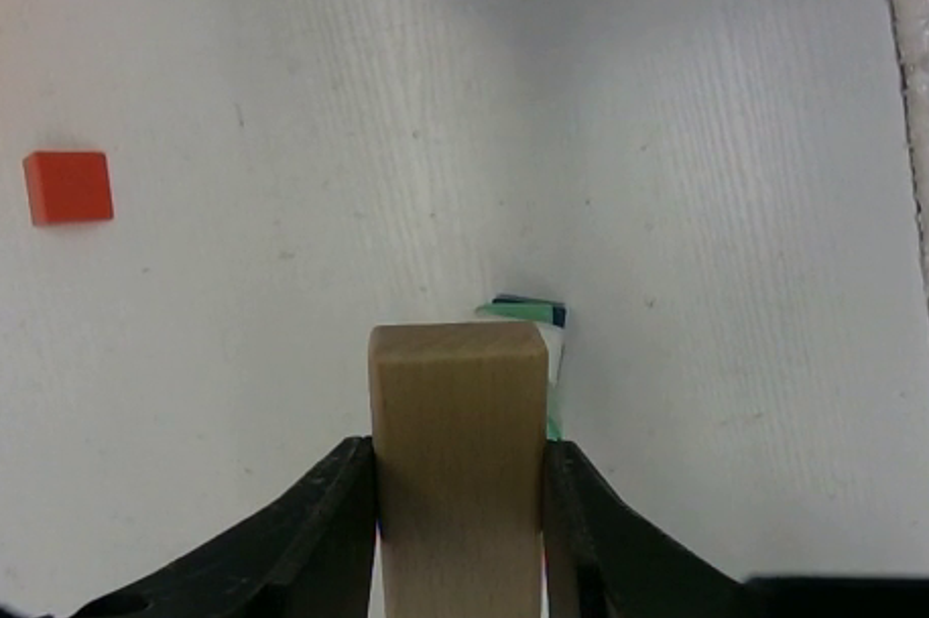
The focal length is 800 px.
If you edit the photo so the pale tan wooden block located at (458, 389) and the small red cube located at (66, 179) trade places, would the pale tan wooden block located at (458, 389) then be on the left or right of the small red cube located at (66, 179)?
left
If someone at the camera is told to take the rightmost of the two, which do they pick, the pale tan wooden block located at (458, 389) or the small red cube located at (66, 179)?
the pale tan wooden block
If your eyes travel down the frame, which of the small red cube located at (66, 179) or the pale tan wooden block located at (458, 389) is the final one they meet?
the pale tan wooden block
